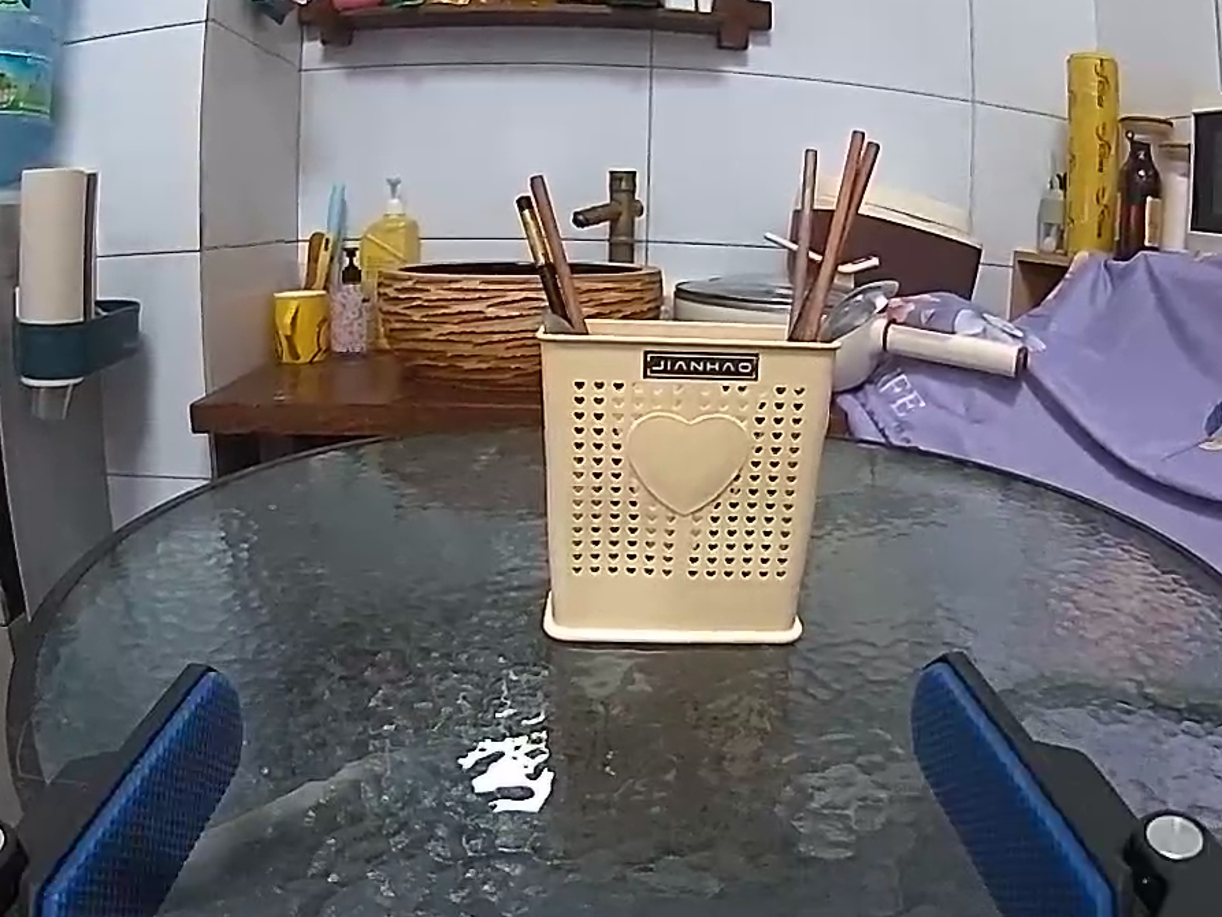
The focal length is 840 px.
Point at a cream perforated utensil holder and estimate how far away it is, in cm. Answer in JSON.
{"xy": [671, 482], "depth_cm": 39.5}
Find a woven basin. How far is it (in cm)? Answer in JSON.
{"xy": [511, 315], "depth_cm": 96.9}
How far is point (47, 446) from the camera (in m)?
0.864
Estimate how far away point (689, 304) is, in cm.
103.2
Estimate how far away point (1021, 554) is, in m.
0.531
